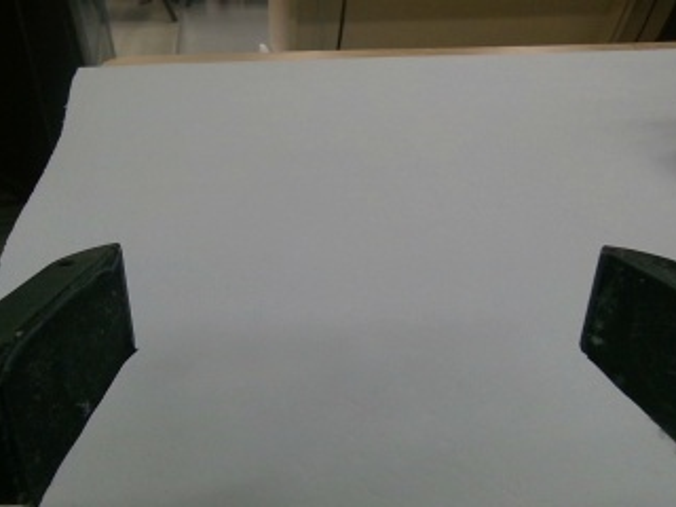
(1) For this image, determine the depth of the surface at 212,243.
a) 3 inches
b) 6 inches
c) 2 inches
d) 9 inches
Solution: d) 9 inches
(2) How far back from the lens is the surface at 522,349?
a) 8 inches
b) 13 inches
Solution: a) 8 inches
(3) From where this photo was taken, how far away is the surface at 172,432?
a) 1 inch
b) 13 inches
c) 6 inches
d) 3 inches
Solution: c) 6 inches
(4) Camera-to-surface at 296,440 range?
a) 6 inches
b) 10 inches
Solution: a) 6 inches
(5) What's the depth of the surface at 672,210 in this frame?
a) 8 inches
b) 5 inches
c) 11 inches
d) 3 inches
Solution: c) 11 inches
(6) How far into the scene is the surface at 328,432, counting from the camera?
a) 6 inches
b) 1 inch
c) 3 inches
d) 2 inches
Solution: a) 6 inches
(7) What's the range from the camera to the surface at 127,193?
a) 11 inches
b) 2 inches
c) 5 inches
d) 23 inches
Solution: a) 11 inches
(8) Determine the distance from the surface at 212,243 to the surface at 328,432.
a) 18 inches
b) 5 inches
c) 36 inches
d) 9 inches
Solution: b) 5 inches
